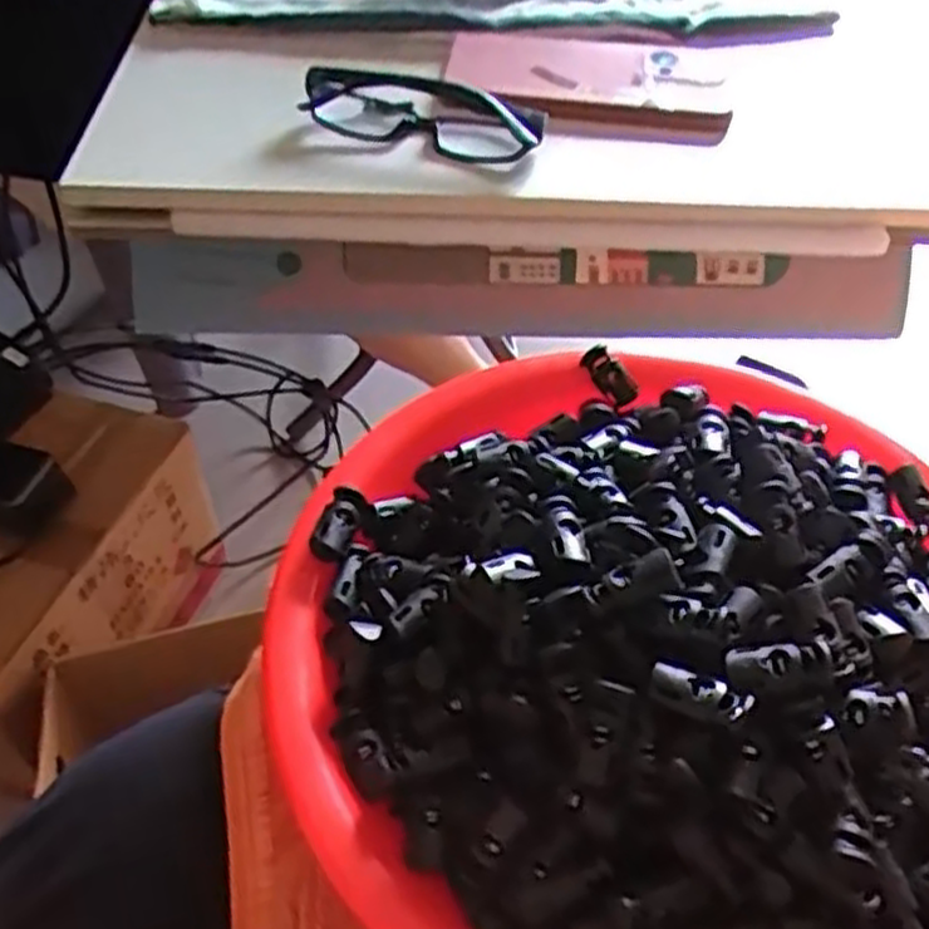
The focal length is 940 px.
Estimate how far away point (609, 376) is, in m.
0.388
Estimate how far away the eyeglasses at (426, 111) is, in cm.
53.4
